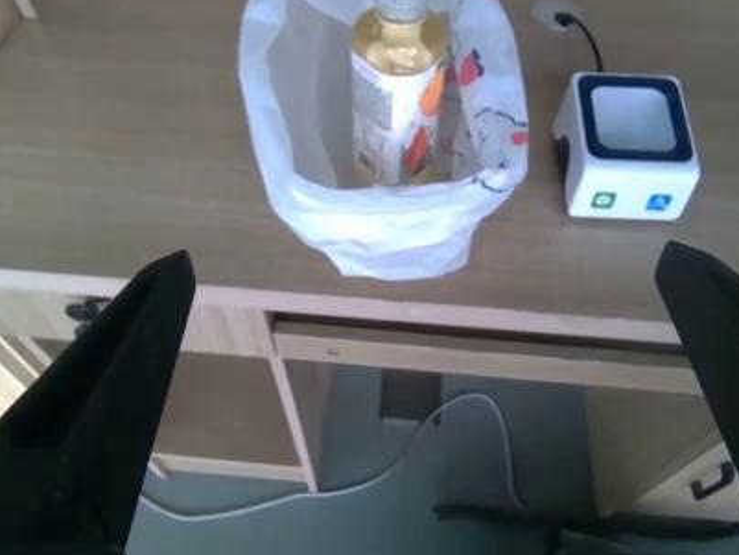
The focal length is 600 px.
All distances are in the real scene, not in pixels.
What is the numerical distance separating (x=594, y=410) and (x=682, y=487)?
269 millimetres

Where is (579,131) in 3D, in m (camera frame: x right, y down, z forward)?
(0.162, -0.112, 0.474)

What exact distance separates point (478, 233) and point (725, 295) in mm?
380

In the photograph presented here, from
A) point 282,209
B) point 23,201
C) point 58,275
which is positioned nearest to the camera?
point 282,209

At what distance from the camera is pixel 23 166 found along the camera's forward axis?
0.514 meters

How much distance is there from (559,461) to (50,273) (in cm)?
89.4

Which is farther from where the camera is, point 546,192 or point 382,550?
point 382,550

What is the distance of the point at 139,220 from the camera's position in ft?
1.584

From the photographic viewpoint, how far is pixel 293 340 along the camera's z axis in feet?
1.774

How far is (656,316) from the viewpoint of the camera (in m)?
0.444

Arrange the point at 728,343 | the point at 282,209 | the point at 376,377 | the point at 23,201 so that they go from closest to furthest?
the point at 728,343 → the point at 282,209 → the point at 23,201 → the point at 376,377

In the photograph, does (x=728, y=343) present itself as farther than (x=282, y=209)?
No

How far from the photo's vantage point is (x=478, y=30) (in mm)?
456

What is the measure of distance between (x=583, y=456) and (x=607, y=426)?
0.097 m

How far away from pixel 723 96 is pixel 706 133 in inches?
2.37

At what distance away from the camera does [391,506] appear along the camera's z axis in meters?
1.014

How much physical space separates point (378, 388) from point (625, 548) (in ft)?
1.625

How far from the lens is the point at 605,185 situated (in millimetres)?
465

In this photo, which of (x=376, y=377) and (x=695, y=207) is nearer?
(x=695, y=207)

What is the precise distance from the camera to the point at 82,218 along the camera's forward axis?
1.585 feet

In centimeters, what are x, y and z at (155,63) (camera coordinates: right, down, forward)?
(-20.8, -20.8, 59.6)

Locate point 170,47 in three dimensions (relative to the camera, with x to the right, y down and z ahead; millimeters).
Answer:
(-198, -230, 612)

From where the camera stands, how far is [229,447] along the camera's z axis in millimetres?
961
